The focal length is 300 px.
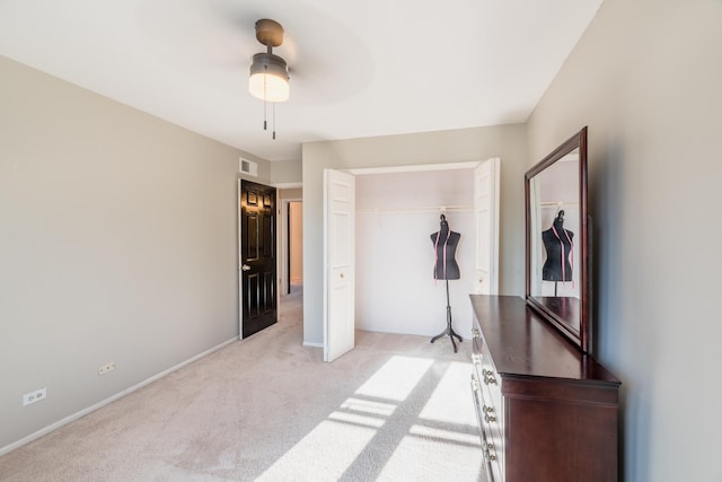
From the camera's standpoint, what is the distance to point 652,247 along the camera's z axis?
99cm

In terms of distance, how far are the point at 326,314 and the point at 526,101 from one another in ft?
8.88

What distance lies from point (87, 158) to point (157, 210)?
0.67 metres

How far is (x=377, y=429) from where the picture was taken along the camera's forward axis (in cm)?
212

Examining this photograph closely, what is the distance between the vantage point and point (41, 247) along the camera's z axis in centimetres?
203

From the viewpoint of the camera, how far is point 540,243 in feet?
6.08

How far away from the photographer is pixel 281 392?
8.55ft

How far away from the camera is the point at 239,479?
66.2 inches

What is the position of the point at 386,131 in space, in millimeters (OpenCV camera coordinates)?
(273, -1178, 3217)

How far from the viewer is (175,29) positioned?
1605mm

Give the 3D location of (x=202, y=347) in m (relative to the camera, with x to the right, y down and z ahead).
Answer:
(-1.79, 1.20, 3.38)

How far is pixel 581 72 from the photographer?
1615mm

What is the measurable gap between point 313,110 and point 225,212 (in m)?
1.82

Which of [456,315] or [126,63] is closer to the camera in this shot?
[126,63]

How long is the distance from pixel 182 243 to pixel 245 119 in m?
1.44

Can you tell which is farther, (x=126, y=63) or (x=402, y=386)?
(x=402, y=386)

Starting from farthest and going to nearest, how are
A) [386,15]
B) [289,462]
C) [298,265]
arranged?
1. [298,265]
2. [289,462]
3. [386,15]

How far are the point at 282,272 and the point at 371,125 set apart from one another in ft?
15.8

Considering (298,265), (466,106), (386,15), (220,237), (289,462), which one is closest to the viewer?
(386,15)

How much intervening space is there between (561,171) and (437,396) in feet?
6.51

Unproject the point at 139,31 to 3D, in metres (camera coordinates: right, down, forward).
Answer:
(-1.21, -1.15, 1.63)

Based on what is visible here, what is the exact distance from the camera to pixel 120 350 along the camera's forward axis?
253 centimetres

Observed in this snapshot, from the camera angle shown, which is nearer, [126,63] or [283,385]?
[126,63]
